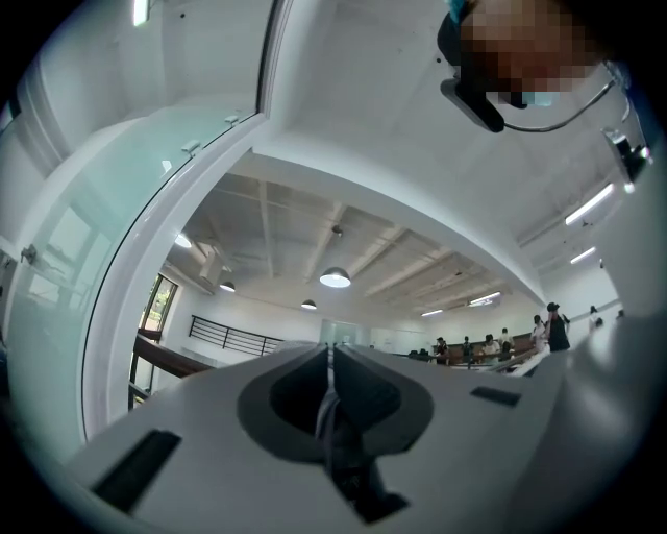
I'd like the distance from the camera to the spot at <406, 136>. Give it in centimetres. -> 162.3 cm
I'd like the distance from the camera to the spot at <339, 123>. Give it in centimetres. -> 143.2 cm
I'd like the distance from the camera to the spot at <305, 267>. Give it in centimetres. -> 511.0 cm
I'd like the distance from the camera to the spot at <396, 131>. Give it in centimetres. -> 160.4 cm
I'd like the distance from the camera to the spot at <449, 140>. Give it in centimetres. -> 150.5 cm
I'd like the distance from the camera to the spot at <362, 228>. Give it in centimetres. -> 344.2 cm
